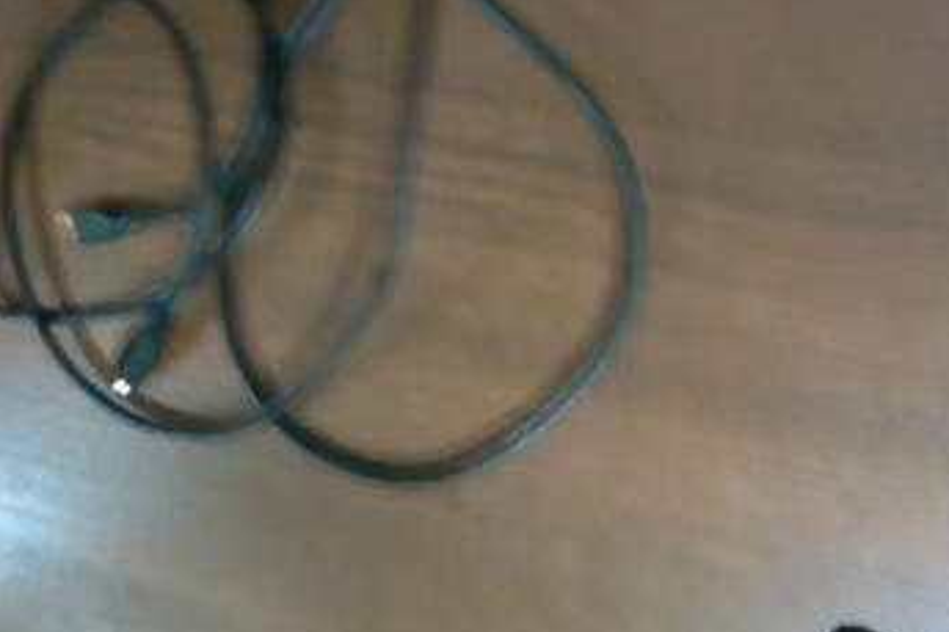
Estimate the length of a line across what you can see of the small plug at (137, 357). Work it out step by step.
Actual size ≈ 4.2 cm
Edges: (119, 395), (162, 309)
Size in pixels = √((162 - 119)² + (395 - 309)²) = 96 px
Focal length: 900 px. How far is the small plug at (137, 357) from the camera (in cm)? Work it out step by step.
Depth = focal length × actual size / size in pixels = 900 × 4.2 / 96 = 39.4 cm
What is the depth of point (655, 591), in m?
0.31
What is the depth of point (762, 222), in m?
0.29
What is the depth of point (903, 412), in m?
0.28
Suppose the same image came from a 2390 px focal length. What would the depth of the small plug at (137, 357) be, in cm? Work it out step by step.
Depth = focal length × actual size / size in pixels = 2390 × 4.2 / 96 = 104.6 cm
